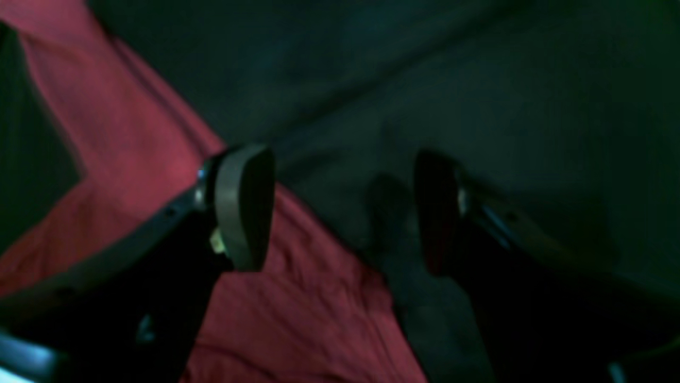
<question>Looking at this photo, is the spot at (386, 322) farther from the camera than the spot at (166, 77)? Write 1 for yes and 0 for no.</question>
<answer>0</answer>
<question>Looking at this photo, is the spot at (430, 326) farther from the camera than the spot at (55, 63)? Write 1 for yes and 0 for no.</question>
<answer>0</answer>
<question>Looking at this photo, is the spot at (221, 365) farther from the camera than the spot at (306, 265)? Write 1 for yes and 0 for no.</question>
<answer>1</answer>
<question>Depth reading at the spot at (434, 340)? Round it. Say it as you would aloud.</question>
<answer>twenty centimetres</answer>
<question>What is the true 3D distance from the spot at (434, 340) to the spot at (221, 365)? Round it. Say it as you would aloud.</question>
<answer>nineteen centimetres</answer>
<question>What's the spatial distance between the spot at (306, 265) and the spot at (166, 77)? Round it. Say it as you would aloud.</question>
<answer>twenty-one centimetres</answer>
